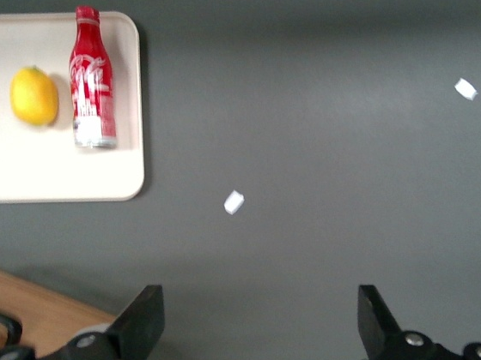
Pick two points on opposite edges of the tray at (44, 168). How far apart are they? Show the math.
True size: about 27.8 cm
Edge pixels: (68, 13), (72, 200)
Size in pixels = sqrt((72 - 68)^2 + (200 - 13)^2) = 187 px
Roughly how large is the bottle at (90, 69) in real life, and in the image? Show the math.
True size: about 19.1 cm
Edge pixels: (86, 6), (95, 147)
Size in pixels = sqrt((95 - 86)^2 + (147 - 6)^2) = 141 px
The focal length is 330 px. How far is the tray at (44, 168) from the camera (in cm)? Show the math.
Distance = focal length * true size / size in pixels = 330 * 27.8 / 187 = 49.1 cm
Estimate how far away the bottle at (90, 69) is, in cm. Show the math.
Distance = focal length * true size / size in pixels = 330 * 19.1 / 141 = 44.7 cm
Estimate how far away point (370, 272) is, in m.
0.498
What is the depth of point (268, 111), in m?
0.492
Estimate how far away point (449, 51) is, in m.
0.490
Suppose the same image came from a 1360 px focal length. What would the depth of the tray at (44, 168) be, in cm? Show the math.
Distance = focal length * true size / size in pixels = 1360 * 27.8 / 187 = 202.2 cm
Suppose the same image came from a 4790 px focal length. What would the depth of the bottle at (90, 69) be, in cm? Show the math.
Distance = focal length * true size / size in pixels = 4790 * 19.1 / 141 = 648.9 cm
